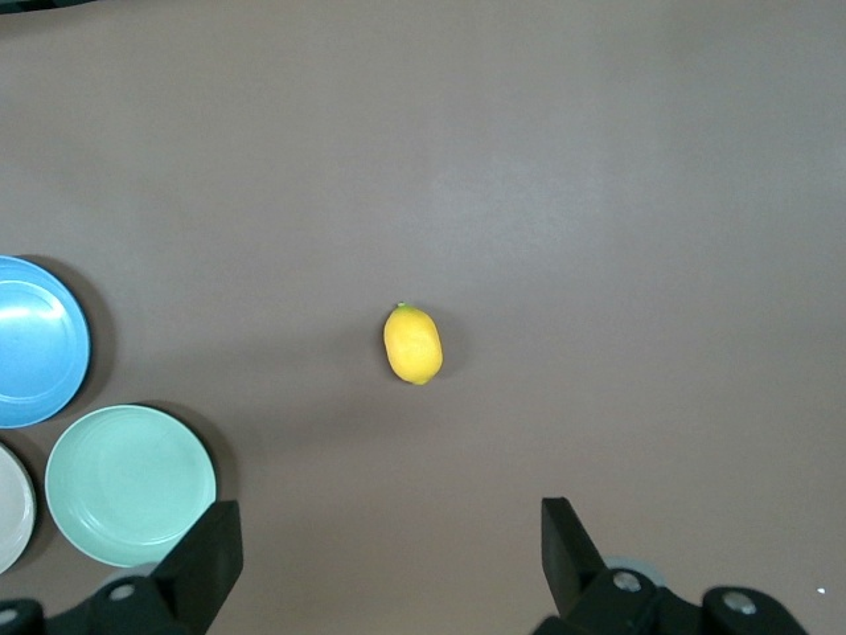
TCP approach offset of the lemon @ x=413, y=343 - 36.7 cm
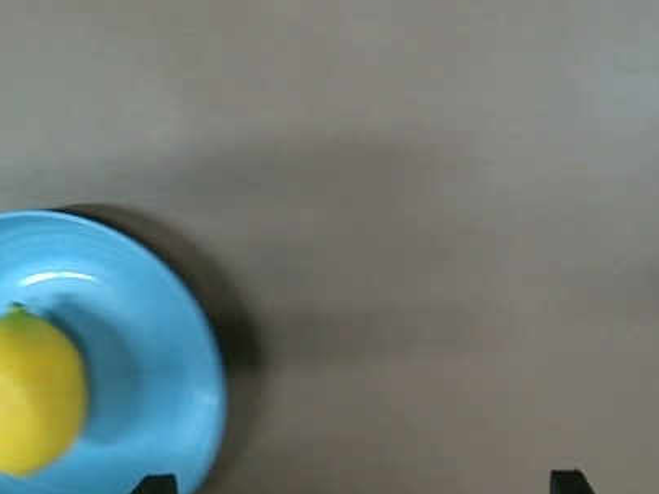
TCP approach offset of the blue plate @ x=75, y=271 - 19.2 cm
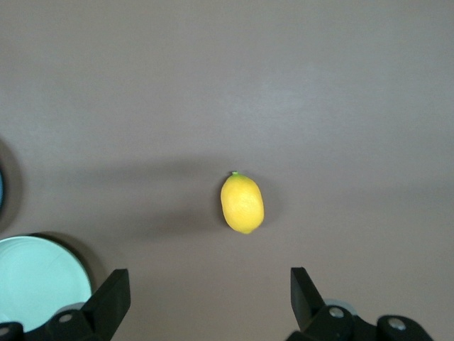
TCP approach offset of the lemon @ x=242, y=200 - 20.4 cm
